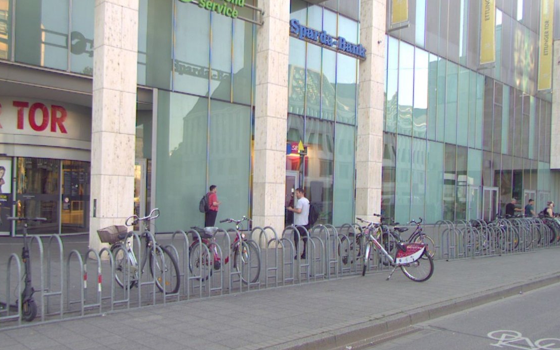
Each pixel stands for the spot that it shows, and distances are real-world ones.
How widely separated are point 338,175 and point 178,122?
8581 millimetres

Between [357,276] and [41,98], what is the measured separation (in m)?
10.9

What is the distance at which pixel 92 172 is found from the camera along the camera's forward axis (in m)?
10.7

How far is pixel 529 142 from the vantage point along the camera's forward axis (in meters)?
43.5

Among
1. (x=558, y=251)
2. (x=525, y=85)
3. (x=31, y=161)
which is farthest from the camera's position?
(x=525, y=85)

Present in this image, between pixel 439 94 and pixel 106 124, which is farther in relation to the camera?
pixel 439 94

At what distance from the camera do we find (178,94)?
15940 mm

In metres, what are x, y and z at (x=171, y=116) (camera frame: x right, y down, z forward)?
(-3.48, -1.78, 15.77)

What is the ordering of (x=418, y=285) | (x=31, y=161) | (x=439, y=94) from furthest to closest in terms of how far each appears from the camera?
(x=439, y=94)
(x=31, y=161)
(x=418, y=285)

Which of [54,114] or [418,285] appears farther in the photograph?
[54,114]

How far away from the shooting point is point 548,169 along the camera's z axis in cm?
4122

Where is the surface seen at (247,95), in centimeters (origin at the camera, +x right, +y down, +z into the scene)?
(-121, -278, 1821)

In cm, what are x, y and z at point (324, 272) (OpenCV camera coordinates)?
(87, 190, 1015)

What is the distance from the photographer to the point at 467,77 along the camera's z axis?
1222 inches

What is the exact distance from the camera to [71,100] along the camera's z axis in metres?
15.2

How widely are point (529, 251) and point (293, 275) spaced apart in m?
8.90

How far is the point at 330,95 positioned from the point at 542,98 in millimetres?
28491

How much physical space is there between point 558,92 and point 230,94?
3407 centimetres

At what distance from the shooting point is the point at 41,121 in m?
14.6

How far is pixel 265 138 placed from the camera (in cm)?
1429

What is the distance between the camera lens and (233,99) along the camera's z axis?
1765cm

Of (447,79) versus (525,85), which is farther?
(525,85)

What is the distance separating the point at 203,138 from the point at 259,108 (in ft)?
9.85
